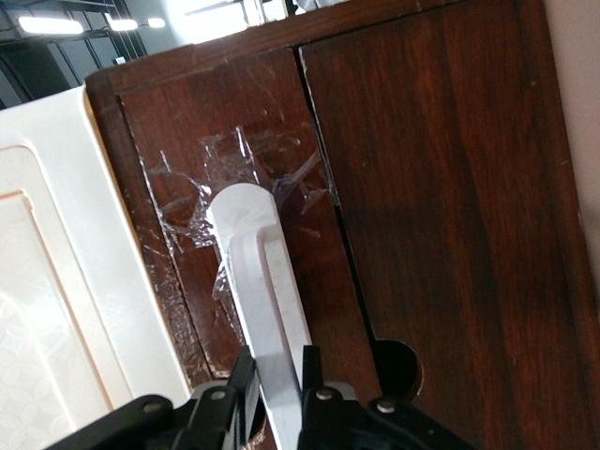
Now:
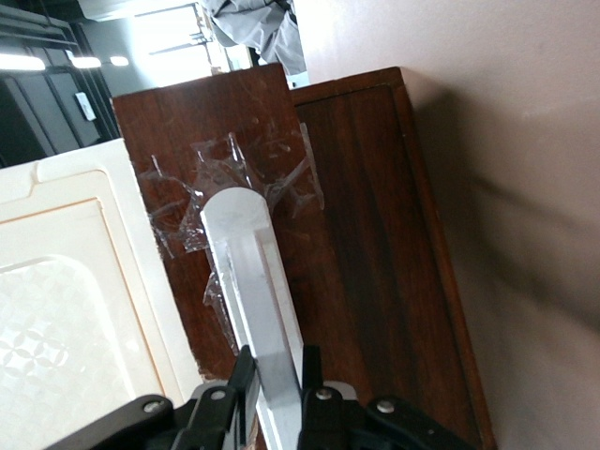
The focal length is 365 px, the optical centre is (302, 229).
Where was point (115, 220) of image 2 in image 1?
[54, 227]
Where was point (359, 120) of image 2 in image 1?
[456, 57]
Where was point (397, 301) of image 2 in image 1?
[497, 353]
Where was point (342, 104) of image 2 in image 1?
[428, 28]
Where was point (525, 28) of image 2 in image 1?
out of view
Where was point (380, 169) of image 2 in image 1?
[486, 142]
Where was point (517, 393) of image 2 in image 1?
out of view
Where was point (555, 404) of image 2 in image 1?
out of view
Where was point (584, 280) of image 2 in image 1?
out of view
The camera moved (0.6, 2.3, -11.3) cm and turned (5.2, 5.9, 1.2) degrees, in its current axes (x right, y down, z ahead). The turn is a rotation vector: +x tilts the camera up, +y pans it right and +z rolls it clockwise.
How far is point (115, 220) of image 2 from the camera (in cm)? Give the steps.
Match in image 1: (54, 227)
Lens distortion: small
With the camera's turn undone = (54, 227) rotated by (-5.2, -5.9, -1.2) degrees = (-6, 267)
Disparity in x = -6 - 115 = -121 px
Pixels from centre = -6 - 302 = -308 px
Depth = (focal length × move right - pixels from centre × move ahead) / disparity = (365 × 0.6 - (-308) × (-11.3)) / (-121) = (219 - 3480.4) / (-121) = -3261.4 / (-121) = 27.0 cm
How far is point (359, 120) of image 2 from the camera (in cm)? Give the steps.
Match in image 1: (456, 57)
Lens distortion: small
With the camera's turn undone = (456, 57) rotated by (-5.2, -5.9, -1.2) degrees = (406, 99)
Disparity in x = 406 - 359 = 47 px
Pixels from centre = 406 - 302 = 104 px
Depth = (focal length × move right - pixels from centre × move ahead) / disparity = (365 × 0.6 - 104 × (-11.3)) / 47 = (219 - (-1175.2)) / 47 = 1394.2 / 47 = 29.7 cm
